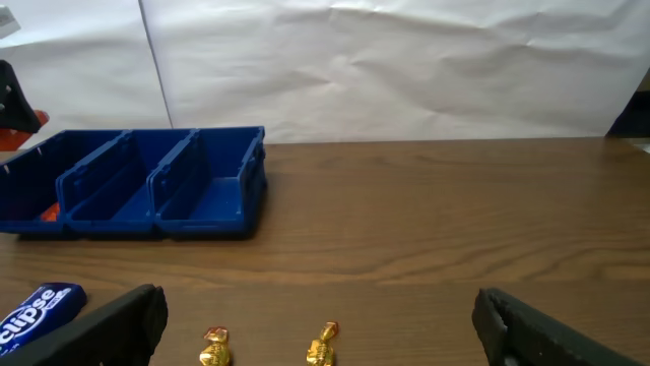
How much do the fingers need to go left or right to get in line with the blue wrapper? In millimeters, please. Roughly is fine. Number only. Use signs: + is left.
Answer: 229
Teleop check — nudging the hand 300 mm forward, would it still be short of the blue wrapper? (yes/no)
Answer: no
